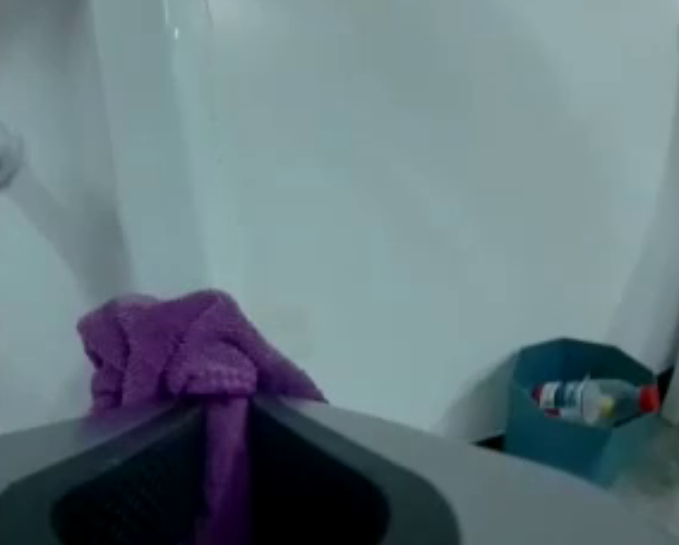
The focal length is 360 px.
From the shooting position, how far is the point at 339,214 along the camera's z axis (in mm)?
481

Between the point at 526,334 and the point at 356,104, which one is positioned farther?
the point at 526,334

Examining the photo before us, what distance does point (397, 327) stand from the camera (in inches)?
21.36

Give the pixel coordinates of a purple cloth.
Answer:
(183, 356)

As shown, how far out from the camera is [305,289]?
496 millimetres

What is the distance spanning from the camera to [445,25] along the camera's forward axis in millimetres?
454

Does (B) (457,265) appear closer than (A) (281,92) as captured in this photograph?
No

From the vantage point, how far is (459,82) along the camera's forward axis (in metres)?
0.479

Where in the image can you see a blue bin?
(567,440)

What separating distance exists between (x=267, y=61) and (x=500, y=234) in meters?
0.412

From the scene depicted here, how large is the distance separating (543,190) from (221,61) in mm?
508

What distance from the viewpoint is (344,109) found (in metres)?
0.449

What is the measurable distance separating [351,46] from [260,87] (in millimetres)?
137

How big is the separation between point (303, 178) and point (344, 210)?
0.068 m

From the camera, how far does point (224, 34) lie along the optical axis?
0.387m

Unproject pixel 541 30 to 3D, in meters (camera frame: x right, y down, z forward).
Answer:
(0.339, -0.358, 0.488)

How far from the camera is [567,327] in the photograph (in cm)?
61.9

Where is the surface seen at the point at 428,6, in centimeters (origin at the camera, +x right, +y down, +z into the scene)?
(14.5, -36.3, 44.0)

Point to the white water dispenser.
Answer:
[25, 68]
